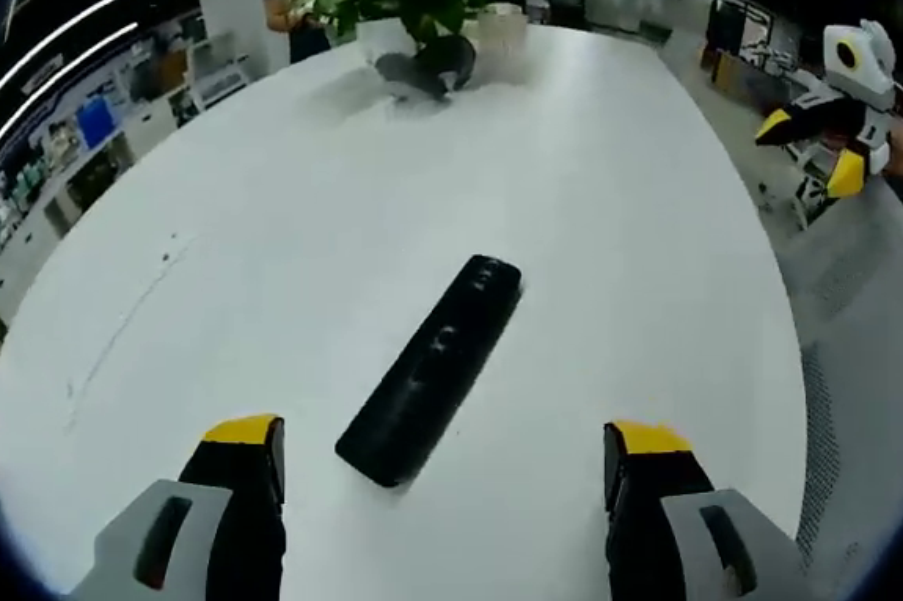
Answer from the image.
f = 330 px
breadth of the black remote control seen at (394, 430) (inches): 1.6
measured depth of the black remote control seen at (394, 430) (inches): 5.6
